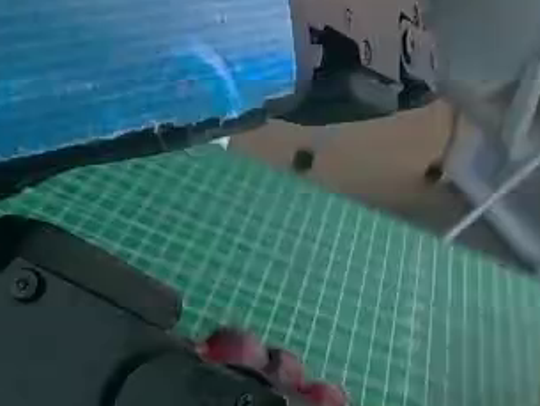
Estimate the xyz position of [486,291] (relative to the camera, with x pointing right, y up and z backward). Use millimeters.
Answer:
(126, -52, -396)

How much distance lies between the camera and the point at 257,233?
0.361 meters

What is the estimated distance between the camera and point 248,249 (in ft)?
1.141

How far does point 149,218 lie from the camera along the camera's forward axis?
0.340 metres

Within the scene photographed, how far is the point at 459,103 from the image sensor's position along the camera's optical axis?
1.605 metres

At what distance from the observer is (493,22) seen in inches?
59.57

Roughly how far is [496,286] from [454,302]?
4.6cm

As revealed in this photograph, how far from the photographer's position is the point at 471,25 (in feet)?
5.132

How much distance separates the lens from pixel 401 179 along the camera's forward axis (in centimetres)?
227.0

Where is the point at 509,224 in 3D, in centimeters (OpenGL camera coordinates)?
(74.9, -6.7, -213.7)

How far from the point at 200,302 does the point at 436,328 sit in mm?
125

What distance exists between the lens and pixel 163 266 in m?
0.315

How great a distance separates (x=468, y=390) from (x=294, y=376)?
0.136 meters

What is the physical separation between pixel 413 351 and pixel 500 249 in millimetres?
1882

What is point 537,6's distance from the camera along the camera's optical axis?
1.411 m

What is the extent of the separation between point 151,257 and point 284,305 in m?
0.065

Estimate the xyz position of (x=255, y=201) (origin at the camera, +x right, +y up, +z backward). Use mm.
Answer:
(-7, 0, -385)
